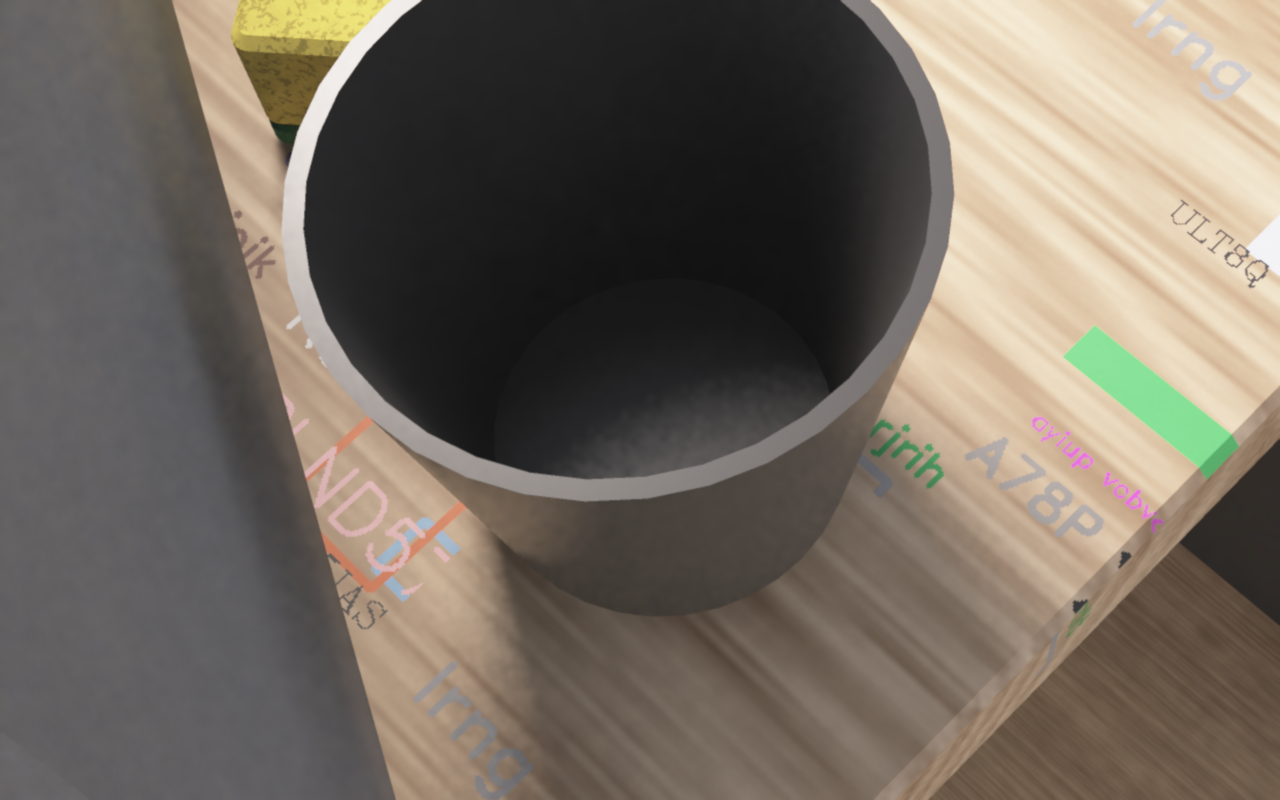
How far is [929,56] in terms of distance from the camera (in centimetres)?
39.7

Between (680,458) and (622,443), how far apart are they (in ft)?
0.034

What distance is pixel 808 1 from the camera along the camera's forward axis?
0.307 metres

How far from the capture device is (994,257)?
1.243 feet

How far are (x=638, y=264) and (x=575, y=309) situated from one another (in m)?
0.014

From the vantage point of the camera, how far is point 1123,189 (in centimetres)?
38.2

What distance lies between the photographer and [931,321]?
375 millimetres

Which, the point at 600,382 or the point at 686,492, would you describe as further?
the point at 600,382

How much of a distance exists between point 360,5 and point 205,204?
1.76 inches

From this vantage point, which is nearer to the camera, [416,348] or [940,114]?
[940,114]

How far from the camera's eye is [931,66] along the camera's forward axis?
396mm

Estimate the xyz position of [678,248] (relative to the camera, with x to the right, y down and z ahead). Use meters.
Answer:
(0.007, -0.026, 0.371)

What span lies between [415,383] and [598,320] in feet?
0.182

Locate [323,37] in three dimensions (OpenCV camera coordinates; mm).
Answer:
(-54, -62, 370)

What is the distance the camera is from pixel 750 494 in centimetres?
28.7

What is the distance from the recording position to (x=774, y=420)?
365 mm

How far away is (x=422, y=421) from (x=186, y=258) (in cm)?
4.2

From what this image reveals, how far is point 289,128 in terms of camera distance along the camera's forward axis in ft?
1.302

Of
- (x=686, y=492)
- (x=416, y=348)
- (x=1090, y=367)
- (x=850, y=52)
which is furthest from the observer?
(x=1090, y=367)

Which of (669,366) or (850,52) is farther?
(669,366)

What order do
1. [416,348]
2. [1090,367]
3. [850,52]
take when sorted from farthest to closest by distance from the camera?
[1090,367] > [416,348] > [850,52]

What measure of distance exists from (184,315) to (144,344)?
0.133 ft

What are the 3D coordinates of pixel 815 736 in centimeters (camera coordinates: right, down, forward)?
(2.8, 5.4, 34.6)
